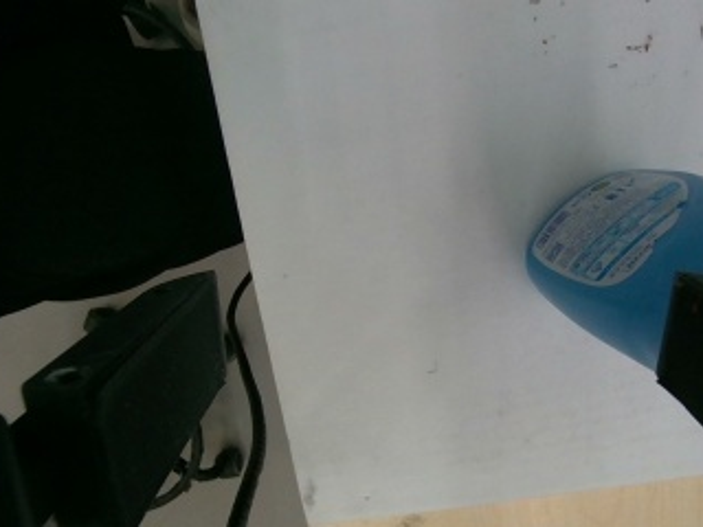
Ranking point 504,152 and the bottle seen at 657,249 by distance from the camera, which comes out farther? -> point 504,152
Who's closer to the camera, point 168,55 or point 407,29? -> point 407,29
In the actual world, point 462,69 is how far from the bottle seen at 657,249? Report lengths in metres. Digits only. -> 0.152
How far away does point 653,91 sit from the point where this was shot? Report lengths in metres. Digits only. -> 0.255
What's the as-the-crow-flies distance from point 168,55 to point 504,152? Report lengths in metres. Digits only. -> 0.325
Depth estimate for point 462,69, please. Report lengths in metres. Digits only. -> 0.263
